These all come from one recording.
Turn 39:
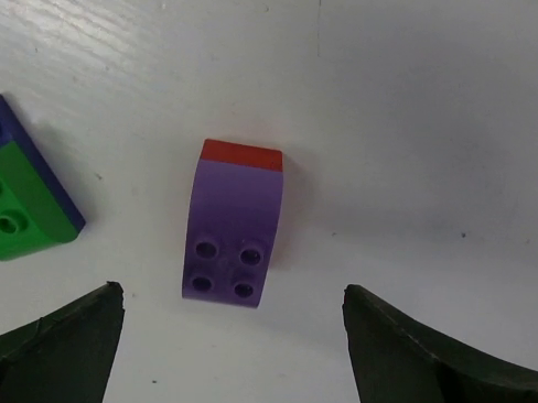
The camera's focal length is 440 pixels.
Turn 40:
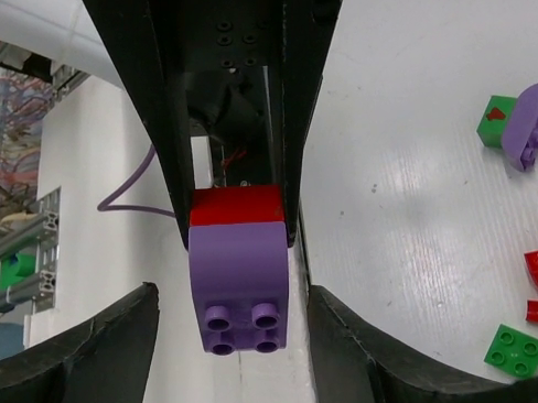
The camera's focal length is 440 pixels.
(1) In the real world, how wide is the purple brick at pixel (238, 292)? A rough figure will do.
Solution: That'd be about 3 cm.
